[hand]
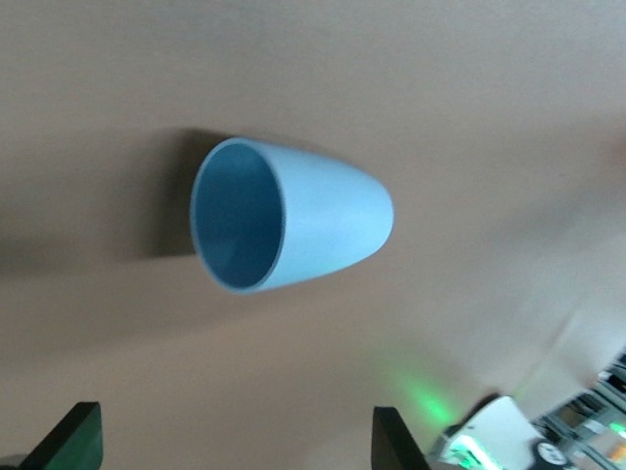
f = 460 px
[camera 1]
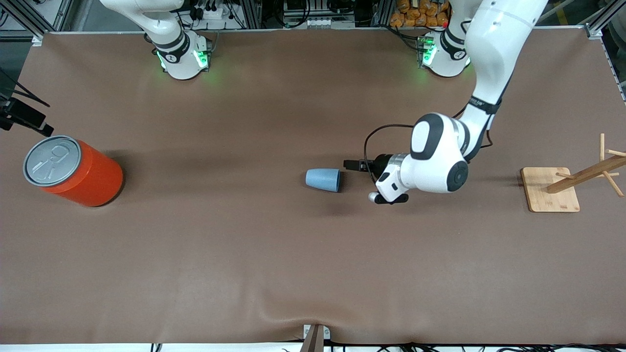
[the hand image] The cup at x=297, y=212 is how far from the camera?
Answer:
Close to 214 millimetres.
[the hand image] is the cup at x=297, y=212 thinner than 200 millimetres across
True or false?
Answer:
true
